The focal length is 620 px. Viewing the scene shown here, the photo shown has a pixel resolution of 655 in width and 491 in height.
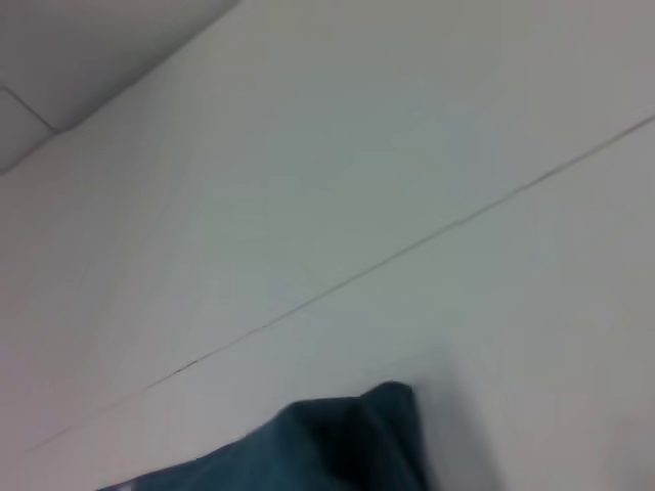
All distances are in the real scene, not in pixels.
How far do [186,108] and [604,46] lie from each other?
18.31 inches

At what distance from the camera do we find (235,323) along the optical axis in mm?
401

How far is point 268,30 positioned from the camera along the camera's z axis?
0.702 m

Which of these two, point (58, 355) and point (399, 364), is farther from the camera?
point (58, 355)

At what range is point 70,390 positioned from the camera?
0.469 metres

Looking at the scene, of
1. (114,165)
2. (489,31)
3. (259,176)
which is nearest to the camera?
(489,31)

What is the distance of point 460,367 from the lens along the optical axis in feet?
0.935

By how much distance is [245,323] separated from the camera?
1.298 feet

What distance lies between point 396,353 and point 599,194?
0.124m

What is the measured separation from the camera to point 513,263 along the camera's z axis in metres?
0.304

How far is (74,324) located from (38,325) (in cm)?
6.4

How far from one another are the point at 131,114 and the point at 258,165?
361 mm

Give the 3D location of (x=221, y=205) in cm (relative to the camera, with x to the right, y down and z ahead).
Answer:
(-9.2, -3.6, 51.1)

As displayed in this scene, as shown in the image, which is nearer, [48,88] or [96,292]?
[96,292]

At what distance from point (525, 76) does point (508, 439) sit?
0.234 meters

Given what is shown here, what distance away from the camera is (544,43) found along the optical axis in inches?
15.60

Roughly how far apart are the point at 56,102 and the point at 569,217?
0.812m

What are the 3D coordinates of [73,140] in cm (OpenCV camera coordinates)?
(-36.6, -15.2, 88.1)

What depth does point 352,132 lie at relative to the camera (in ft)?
1.521

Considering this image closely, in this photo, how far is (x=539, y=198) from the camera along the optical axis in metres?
0.319

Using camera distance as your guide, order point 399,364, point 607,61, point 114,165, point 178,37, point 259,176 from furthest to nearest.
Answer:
point 178,37 > point 114,165 > point 259,176 > point 607,61 > point 399,364

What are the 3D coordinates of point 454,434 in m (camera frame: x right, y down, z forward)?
(0.052, 0.079, 0.266)

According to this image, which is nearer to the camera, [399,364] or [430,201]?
[399,364]
